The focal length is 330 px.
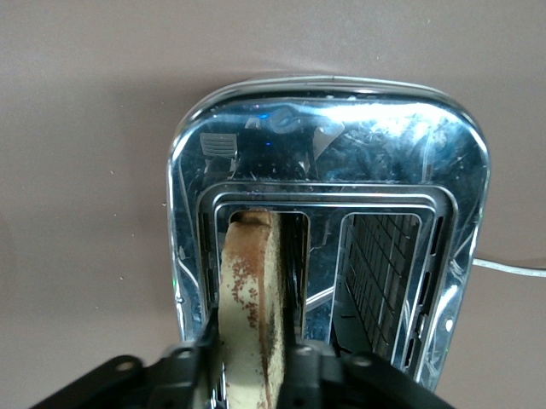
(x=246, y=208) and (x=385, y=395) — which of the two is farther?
(x=246, y=208)

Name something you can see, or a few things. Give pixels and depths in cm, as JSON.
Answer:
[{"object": "silver toaster", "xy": [385, 153], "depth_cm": 13.5}, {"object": "toast", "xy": [248, 281], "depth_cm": 12.8}]

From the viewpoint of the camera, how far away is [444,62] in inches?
11.46

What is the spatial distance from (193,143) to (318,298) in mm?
98

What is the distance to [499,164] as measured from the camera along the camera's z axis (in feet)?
1.071

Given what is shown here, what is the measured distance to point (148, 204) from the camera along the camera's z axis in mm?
344

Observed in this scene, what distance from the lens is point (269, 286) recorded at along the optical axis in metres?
0.136

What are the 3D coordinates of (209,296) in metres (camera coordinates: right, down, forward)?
(-0.033, 0.046, 0.167)

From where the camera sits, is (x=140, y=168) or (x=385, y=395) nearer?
(x=385, y=395)

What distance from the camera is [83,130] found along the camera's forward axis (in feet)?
1.036

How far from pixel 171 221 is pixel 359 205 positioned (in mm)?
86

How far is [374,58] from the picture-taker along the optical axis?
0.953 ft

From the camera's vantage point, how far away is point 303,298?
171 mm

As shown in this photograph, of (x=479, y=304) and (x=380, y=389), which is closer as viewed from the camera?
(x=380, y=389)

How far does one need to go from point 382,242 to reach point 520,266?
0.282m

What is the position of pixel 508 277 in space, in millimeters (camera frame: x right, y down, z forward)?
(269, 82, 376)

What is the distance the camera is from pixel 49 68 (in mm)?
295

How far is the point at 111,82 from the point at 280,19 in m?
0.162
